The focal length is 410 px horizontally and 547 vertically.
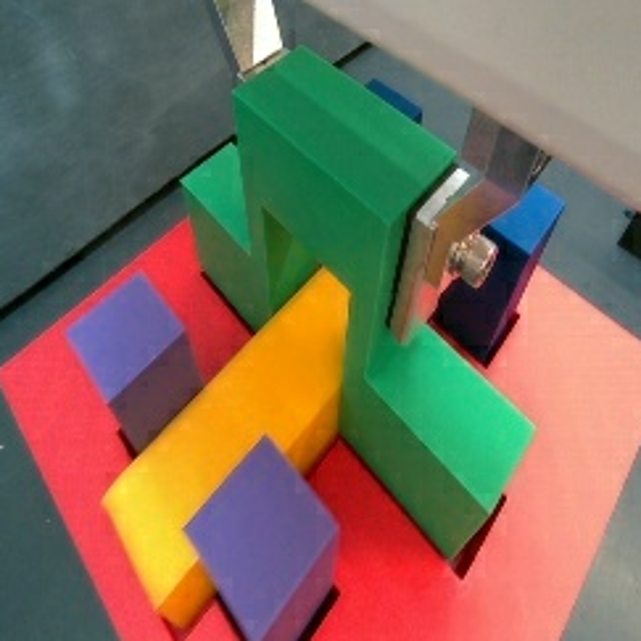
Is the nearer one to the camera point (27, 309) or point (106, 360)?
point (106, 360)

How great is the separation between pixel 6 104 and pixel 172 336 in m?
0.238

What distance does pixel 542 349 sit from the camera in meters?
0.201

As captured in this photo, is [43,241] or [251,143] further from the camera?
[43,241]

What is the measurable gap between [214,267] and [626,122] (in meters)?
0.179

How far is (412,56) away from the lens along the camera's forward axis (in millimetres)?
69

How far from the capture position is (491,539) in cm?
16.0

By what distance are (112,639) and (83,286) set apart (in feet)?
0.587

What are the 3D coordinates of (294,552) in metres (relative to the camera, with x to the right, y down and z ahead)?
(-0.006, 0.043, 0.101)

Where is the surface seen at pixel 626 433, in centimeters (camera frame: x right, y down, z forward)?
(13.2, 3.7, 18.0)

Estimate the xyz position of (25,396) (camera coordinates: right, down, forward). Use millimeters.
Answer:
(-137, 27, 185)

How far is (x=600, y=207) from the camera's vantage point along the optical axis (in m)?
0.329

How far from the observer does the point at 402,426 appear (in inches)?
5.43

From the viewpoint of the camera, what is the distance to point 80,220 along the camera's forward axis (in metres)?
0.293

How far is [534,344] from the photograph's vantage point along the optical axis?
0.202 meters

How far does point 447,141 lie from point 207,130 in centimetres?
20.7

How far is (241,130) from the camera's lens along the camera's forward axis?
0.132 meters

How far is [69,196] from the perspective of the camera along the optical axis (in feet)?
0.947

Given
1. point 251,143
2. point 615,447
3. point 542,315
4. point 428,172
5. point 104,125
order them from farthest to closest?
point 104,125, point 542,315, point 615,447, point 251,143, point 428,172

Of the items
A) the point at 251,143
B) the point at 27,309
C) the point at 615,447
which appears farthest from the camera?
the point at 27,309

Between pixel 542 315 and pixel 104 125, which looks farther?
pixel 104 125

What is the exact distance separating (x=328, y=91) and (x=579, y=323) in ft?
0.524

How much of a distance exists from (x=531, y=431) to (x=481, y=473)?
2.3 cm
